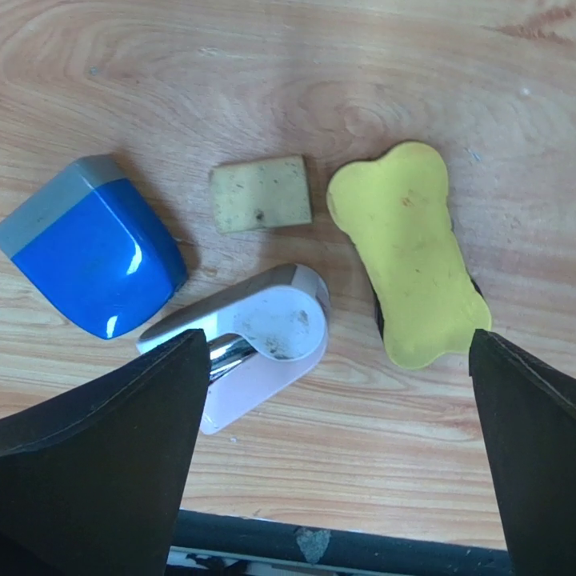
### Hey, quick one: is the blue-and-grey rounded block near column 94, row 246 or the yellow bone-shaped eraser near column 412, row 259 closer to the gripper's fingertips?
the yellow bone-shaped eraser

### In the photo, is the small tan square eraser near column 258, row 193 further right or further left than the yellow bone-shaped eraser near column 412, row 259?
left

